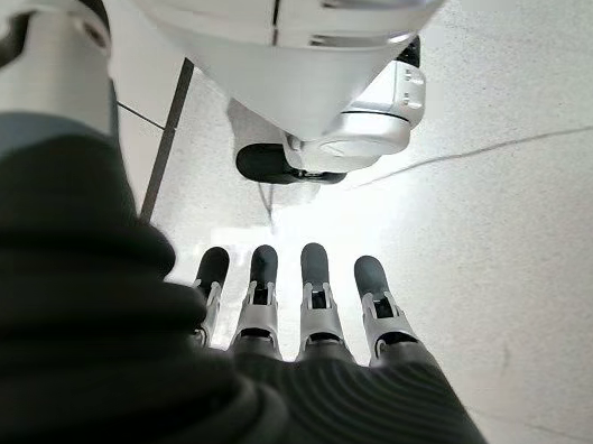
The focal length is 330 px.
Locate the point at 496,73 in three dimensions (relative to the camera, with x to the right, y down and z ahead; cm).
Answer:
(33.3, -25.0, 57.4)

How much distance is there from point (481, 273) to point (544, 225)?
0.133 meters

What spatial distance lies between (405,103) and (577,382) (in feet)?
2.073

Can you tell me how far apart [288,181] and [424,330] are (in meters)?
0.333

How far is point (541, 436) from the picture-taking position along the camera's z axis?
1.932 ft

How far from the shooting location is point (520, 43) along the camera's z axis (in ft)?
1.886

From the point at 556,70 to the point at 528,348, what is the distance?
470mm

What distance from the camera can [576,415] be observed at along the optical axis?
1.942 ft

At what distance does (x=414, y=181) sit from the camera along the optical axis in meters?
0.566

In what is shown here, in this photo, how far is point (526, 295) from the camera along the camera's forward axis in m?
0.588

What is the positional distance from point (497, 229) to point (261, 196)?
0.397 m

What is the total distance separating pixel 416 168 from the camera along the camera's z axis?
56.7cm

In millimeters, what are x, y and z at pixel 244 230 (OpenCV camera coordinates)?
(-84, 14, 534)

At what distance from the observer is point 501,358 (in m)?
0.584

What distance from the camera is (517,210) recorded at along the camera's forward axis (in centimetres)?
58.5

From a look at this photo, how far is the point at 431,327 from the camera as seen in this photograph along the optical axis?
0.574 meters

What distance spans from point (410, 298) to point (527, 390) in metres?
0.249

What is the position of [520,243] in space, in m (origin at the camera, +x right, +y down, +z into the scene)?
(0.374, 0.036, 0.586)
